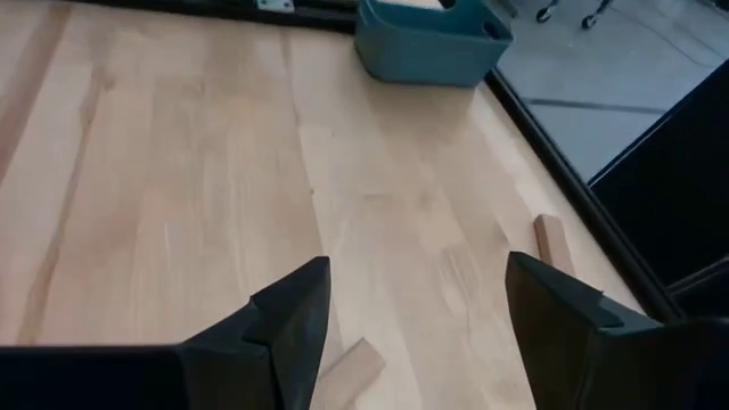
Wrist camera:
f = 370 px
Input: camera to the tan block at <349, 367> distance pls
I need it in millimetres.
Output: 245 mm
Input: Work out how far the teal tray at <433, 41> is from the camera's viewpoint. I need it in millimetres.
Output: 451 mm
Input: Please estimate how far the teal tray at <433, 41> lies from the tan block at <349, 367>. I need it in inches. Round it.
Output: 15 in
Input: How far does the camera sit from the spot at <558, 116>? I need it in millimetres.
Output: 2300 mm
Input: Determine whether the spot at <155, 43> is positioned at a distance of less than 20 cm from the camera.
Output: nope
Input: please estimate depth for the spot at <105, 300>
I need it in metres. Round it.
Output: 0.25 m
